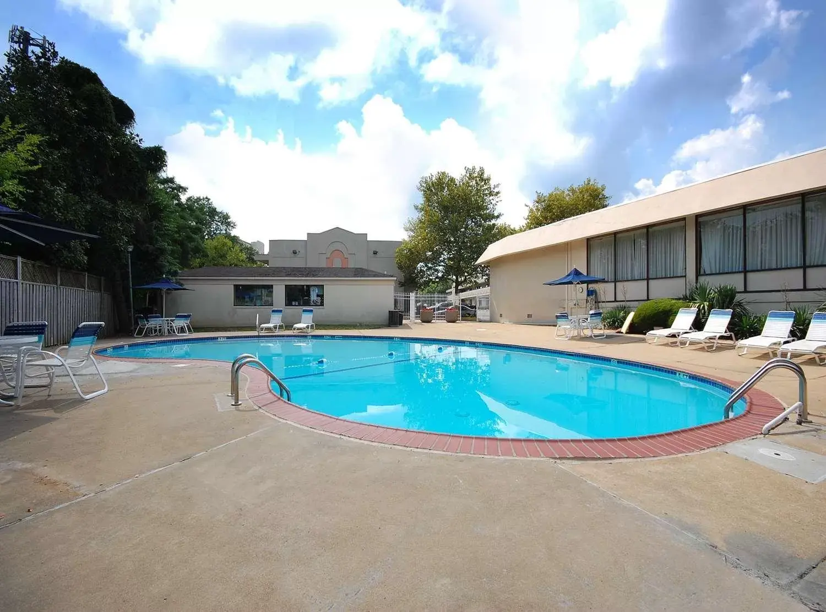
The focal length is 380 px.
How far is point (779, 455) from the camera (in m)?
3.160
